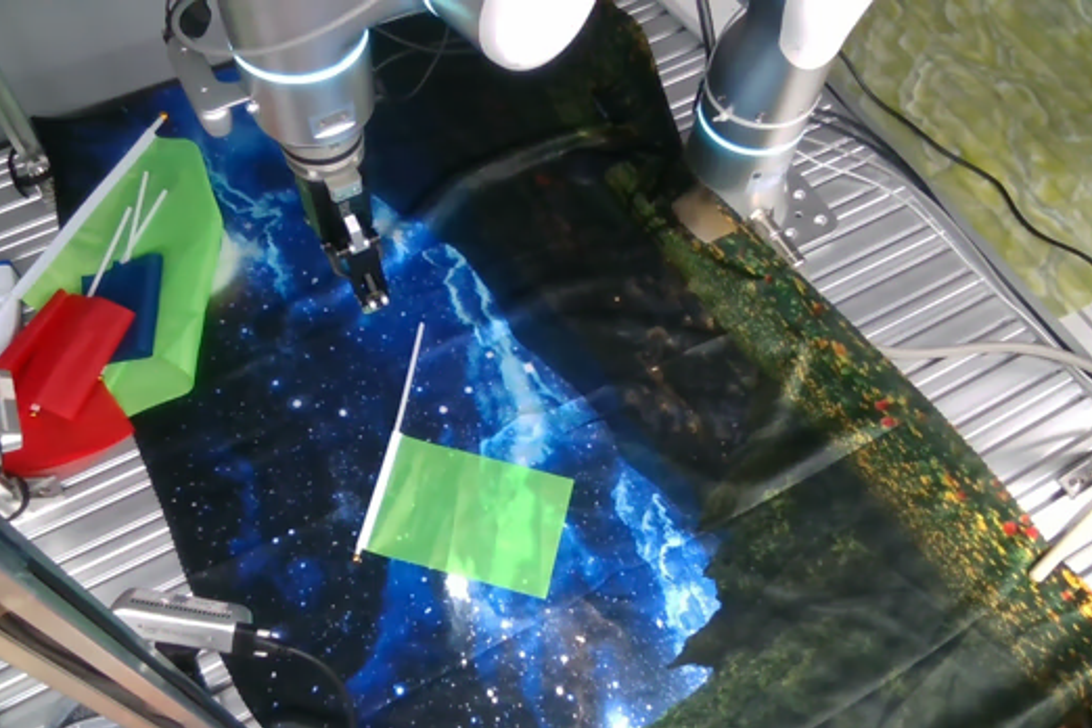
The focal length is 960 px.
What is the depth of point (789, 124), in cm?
104.0
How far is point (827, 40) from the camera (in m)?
0.94
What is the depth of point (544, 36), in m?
0.63
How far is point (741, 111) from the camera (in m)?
1.03
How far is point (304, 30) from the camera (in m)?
0.64
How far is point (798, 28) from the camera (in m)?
0.90
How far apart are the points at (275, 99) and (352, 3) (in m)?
0.10
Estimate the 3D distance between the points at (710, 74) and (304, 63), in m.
0.54
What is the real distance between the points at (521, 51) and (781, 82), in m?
0.45
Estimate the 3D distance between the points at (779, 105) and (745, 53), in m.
0.07
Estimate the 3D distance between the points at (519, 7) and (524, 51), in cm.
3.4
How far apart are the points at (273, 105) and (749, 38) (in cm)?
51.0
